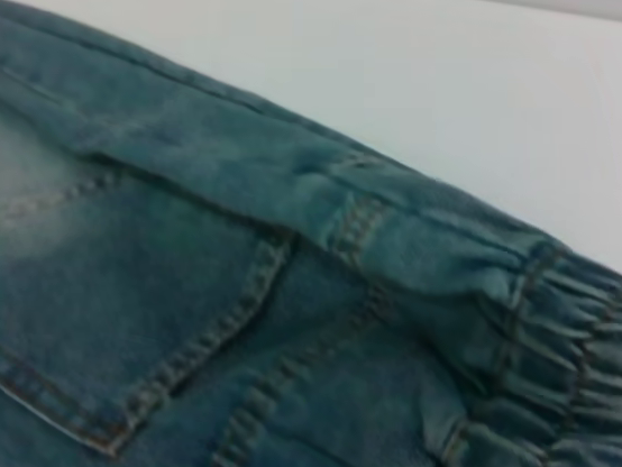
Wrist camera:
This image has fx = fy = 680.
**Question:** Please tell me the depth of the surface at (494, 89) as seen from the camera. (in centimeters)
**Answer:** About 32.2 centimeters

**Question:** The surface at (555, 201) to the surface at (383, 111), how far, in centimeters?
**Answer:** About 9.0 centimeters

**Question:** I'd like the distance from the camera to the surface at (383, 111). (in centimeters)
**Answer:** About 32.5 centimeters

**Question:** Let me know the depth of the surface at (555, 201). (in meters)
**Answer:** About 0.282 meters

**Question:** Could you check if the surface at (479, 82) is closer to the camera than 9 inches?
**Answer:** No

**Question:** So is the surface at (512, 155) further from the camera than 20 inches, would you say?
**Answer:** No

